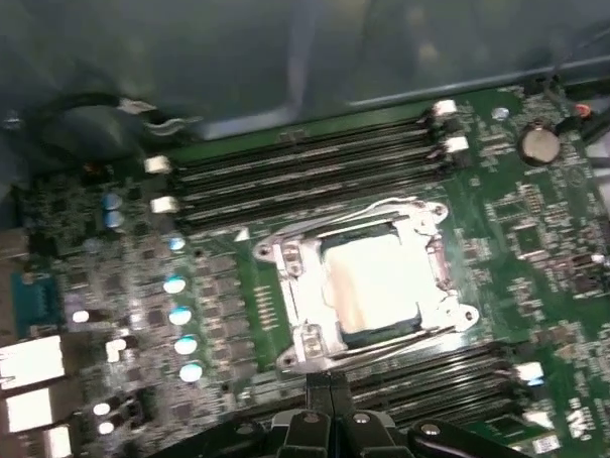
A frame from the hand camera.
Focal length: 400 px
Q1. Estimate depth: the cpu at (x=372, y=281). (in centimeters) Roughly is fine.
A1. ~20 cm

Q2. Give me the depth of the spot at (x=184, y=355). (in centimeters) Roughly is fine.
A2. ~19 cm

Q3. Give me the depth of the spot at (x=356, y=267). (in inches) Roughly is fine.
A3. ~8 in

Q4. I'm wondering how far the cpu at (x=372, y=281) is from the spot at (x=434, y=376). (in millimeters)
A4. ~56 mm

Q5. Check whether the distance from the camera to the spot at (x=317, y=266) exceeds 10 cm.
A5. yes

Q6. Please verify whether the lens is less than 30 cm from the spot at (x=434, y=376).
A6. yes

